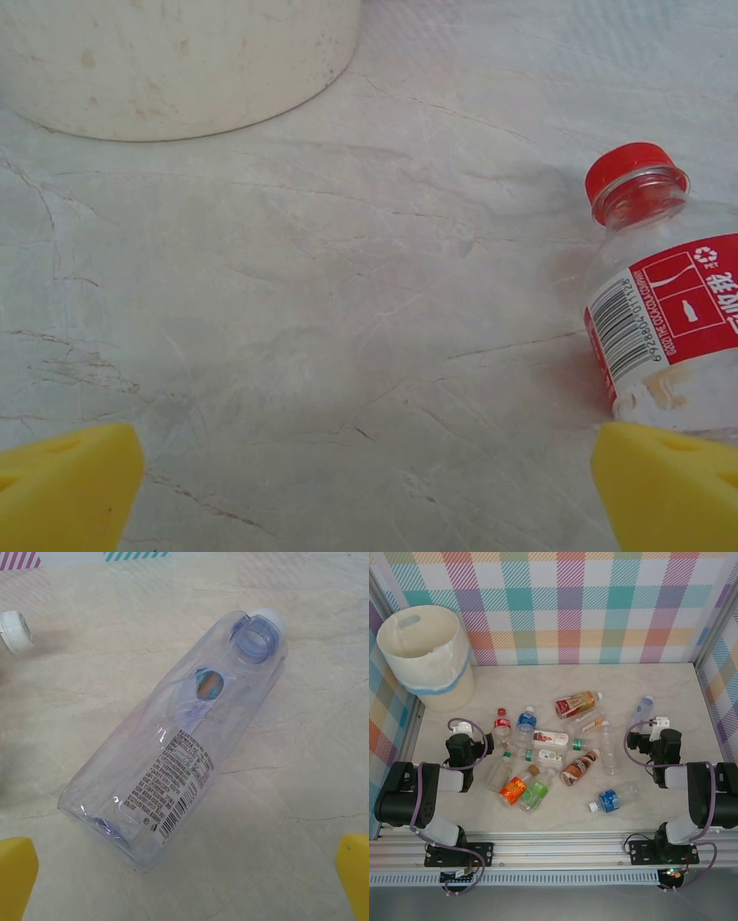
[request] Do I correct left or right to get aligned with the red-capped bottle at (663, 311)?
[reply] right
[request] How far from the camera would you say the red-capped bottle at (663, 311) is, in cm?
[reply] 11.6 cm
